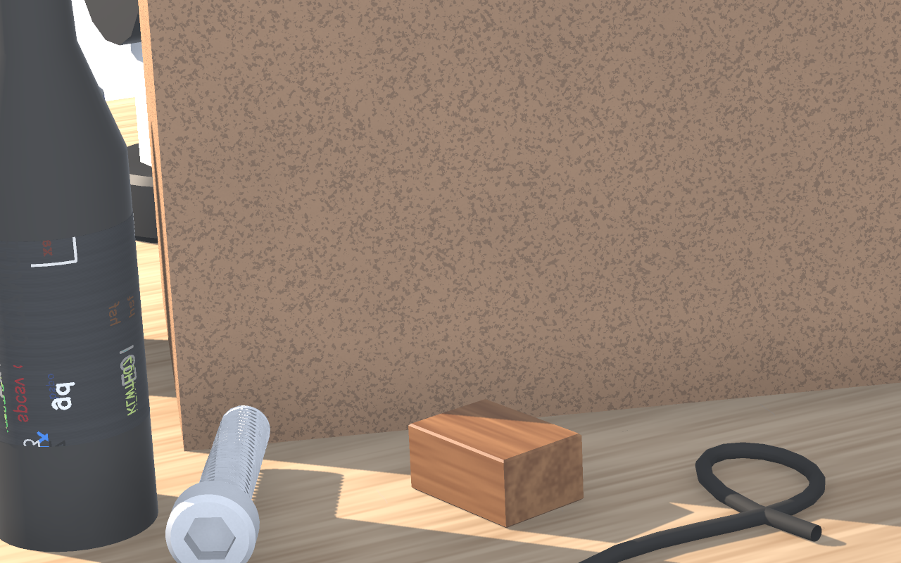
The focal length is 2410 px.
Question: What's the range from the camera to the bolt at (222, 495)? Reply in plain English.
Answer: The depth of the bolt at (222, 495) is 32.2 in.

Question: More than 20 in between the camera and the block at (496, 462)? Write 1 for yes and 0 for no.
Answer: 1

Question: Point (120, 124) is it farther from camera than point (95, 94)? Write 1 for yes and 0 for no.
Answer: 1

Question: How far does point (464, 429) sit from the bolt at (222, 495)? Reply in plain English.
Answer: A string stretched from the bolt at (222, 495) to point (464, 429) would measure 4.1 in.

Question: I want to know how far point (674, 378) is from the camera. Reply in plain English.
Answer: Relative to the camera, point (674, 378) sits at a depth of 38.0 in.

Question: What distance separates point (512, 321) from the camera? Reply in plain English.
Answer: The distance between the lens and point (512, 321) is 37.3 in.

